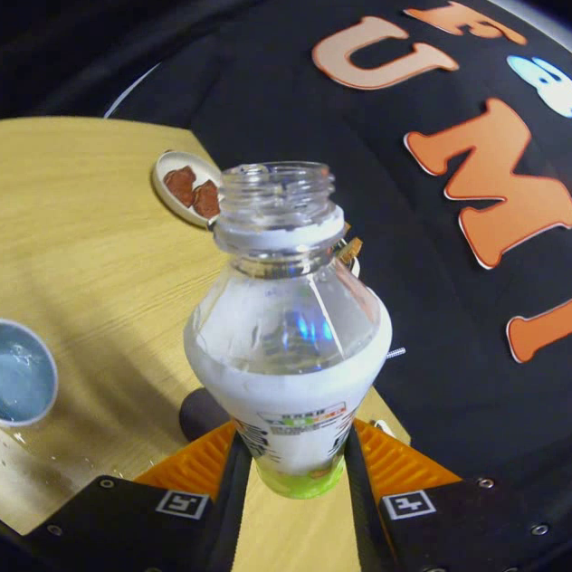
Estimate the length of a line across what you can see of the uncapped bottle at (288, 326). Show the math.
Physical span ≈ 5.6 cm
Edges: (198, 306), (388, 350)
Span in pixels = √((388 - 198)² + (350 - 306)²) = 195 px
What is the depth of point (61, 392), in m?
0.202
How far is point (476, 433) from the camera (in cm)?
64.6
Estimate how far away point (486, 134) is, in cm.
41.4
